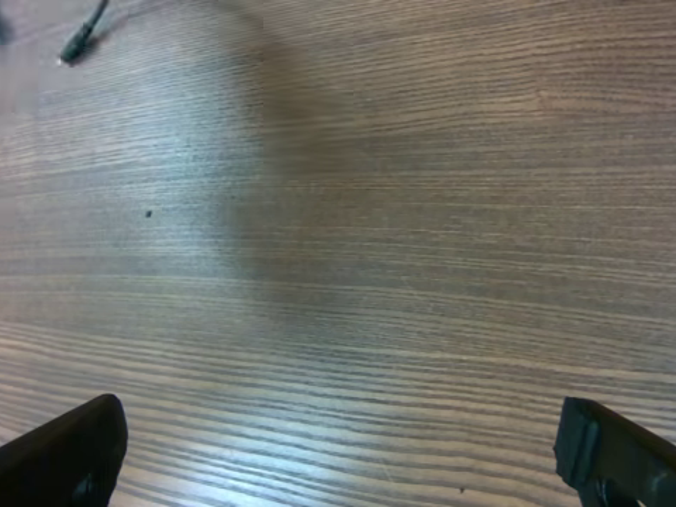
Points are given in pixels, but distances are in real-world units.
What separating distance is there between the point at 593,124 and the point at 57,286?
1.244ft

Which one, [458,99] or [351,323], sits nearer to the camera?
[458,99]

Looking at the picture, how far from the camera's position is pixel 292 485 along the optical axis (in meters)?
0.282

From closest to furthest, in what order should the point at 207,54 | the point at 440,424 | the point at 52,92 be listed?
the point at 440,424, the point at 207,54, the point at 52,92

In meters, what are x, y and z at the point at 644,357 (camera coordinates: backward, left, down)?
(-0.205, -0.141, 0.048)

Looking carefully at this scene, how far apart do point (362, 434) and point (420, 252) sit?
11.0 centimetres

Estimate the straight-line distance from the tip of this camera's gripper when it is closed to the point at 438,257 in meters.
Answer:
0.158

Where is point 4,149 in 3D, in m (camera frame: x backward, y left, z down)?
(-0.376, 0.272, -0.085)

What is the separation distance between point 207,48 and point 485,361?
253 millimetres

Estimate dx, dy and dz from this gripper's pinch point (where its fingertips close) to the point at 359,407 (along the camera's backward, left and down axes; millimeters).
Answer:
(-167, -11, 54)

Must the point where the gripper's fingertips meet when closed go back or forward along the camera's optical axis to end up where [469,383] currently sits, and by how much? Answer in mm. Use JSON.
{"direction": "forward", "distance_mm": 142}

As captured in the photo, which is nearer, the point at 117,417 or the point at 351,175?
the point at 117,417

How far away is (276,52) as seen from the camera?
0.274 meters

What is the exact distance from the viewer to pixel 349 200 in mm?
259

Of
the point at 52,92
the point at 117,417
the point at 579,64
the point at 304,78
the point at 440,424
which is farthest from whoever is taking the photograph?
the point at 52,92

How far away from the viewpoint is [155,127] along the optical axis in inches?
12.31

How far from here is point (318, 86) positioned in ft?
0.866

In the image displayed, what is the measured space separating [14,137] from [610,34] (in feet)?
1.378

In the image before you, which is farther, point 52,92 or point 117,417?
point 52,92

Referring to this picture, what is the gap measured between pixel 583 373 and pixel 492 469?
6.9cm

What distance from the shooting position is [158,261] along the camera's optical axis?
31.6 cm

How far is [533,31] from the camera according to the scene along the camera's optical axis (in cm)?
21.8

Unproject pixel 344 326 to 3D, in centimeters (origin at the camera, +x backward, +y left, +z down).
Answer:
(-26.4, -0.4, 4.2)

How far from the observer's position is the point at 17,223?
37.4 centimetres

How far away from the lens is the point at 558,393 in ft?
0.723

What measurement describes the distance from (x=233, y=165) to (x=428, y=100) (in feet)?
0.416

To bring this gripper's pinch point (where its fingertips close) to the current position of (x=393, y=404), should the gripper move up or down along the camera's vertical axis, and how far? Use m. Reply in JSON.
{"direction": "down", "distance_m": 0.050}
